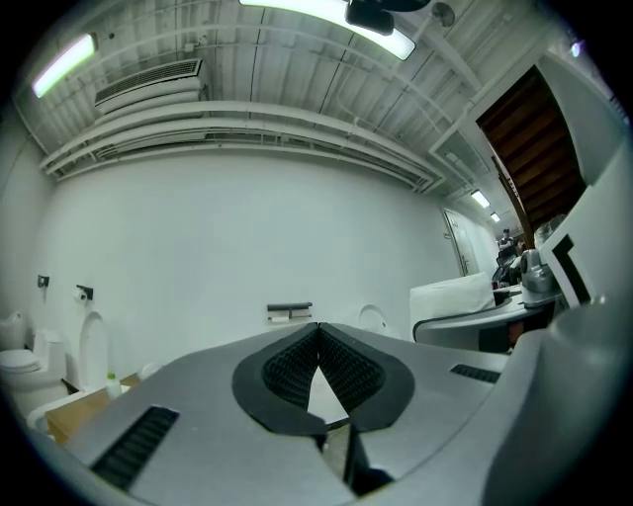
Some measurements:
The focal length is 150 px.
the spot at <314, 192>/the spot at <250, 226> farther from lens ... spot at <314, 192>
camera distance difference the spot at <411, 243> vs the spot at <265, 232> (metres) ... 0.58
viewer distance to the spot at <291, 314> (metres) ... 1.01
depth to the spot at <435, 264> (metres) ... 1.81
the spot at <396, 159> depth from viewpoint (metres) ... 1.64
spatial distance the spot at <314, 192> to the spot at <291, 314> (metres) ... 1.16
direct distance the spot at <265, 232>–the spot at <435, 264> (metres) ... 2.25
